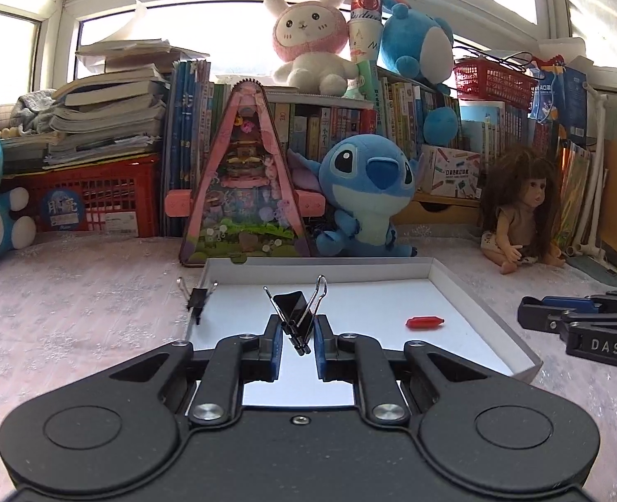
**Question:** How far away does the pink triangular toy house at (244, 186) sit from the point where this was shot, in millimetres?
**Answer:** 396 millimetres.

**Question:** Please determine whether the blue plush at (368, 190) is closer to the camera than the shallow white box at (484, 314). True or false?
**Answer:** False.

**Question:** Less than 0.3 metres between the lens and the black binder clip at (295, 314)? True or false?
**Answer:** True.

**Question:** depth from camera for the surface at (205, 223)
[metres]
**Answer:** 0.395 metres.

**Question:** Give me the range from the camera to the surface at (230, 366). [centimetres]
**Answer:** 8.0 centimetres.

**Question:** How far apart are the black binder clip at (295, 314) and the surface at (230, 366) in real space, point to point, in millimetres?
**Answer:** 71 millimetres.

